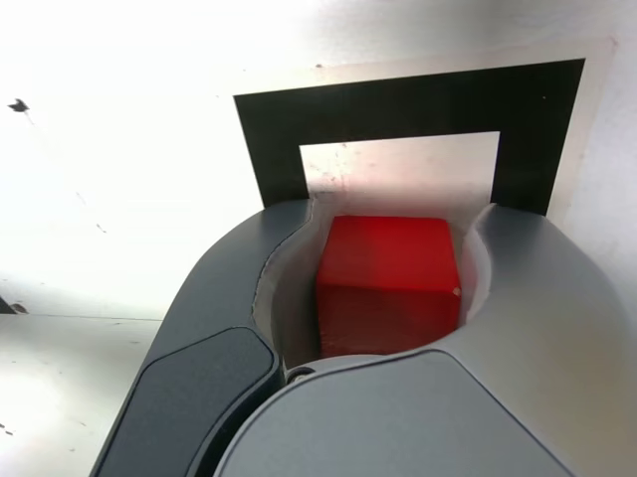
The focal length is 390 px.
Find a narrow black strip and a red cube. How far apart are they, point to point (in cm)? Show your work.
Narrow black strip: at (525, 101), depth ≈ 10.8 cm
Red cube: at (388, 283), depth ≈ 10.9 cm
Gap in the image plane ≈ 6.4 cm
Depth gap = 10.9 − 10.8 = 0.1 cm
Total distance = √(gap in the image plane² + depth gap²) = √(6.4² + 0.1²) = 6.4 cm
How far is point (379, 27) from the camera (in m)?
0.103
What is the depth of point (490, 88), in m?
0.108
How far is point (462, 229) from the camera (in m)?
0.138
